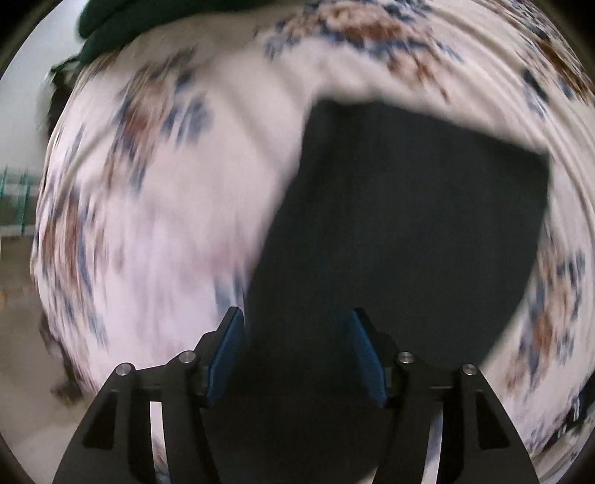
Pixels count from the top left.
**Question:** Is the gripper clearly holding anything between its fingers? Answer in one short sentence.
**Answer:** No, it isn't clearly gripping anything, though dark cloth lies beneath its open fingers.

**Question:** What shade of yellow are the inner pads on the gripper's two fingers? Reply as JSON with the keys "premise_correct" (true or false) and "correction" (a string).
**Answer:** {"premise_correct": false, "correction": "The inner pads on the gripper's fingers are blue, not yellow."}

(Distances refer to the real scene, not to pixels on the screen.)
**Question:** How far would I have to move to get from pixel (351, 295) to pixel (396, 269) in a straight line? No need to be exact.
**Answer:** 35 millimeters

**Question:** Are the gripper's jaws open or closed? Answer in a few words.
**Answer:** Open, with a gap between them

